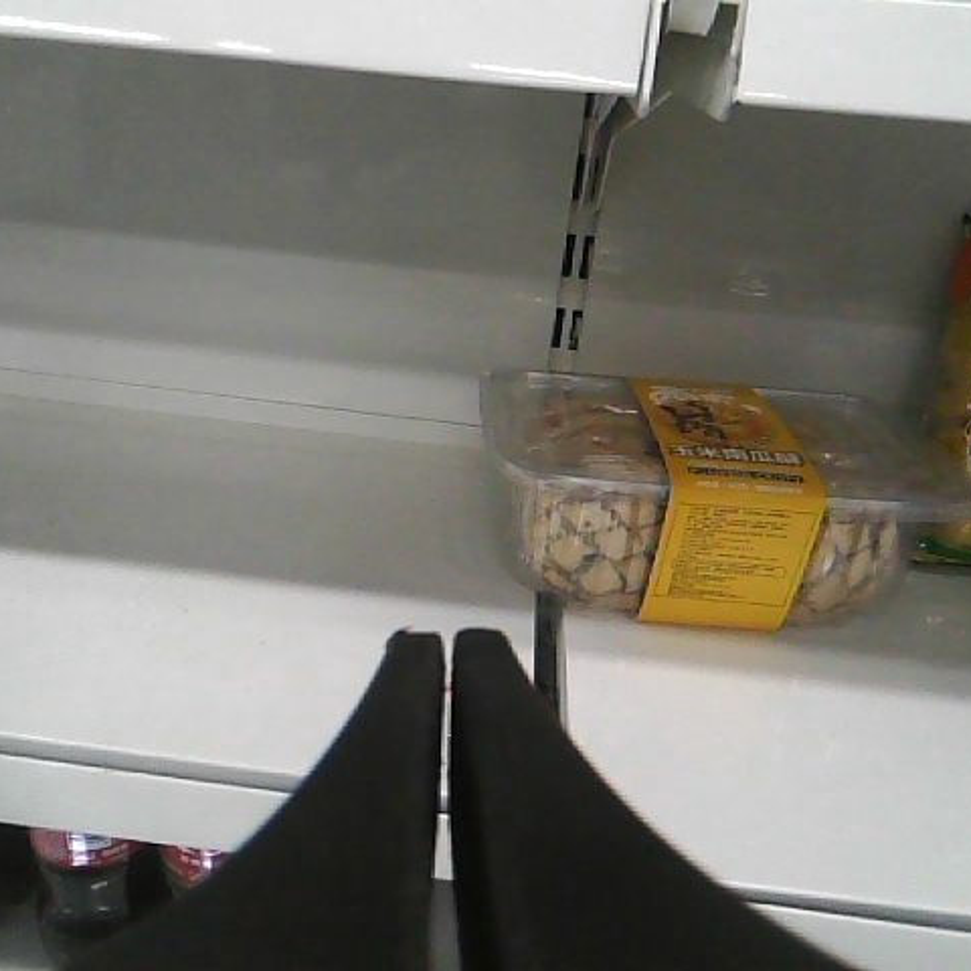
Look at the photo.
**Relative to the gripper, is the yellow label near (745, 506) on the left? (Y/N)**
N

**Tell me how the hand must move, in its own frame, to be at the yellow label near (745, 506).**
14.5 cm to the right; 12.1 cm down; 32.7 cm forward

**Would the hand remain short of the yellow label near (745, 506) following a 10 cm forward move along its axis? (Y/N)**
Y

